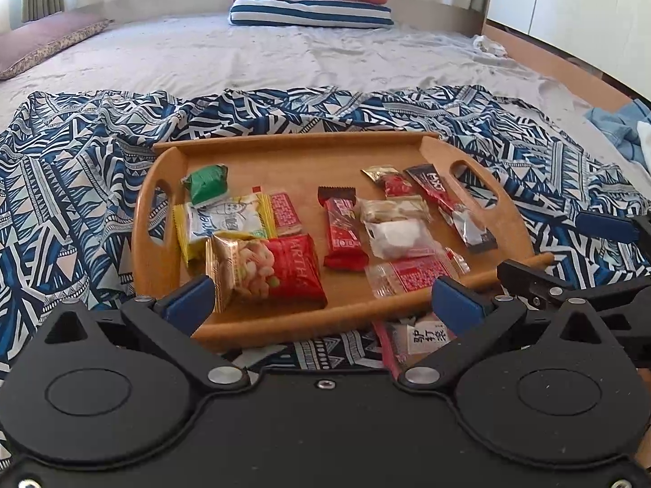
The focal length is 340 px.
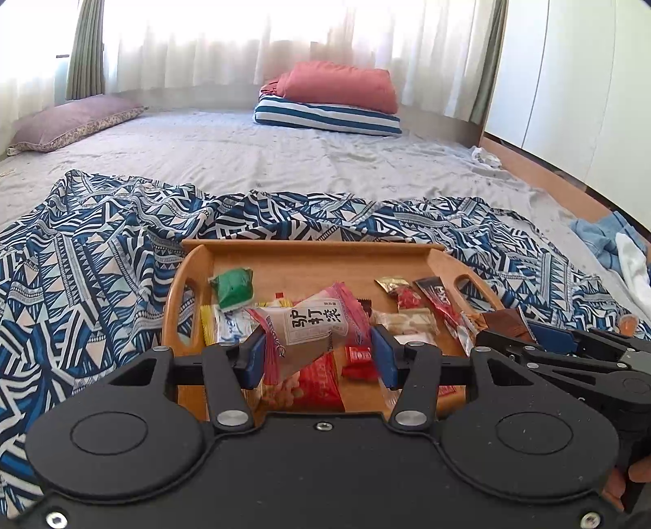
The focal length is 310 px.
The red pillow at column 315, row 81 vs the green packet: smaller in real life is the green packet.
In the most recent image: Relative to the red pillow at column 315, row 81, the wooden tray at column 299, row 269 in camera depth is closer.
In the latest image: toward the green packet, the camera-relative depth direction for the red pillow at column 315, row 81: closer
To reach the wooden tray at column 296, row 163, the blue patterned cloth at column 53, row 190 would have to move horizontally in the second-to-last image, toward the right.
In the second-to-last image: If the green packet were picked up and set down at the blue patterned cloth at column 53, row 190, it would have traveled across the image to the left.
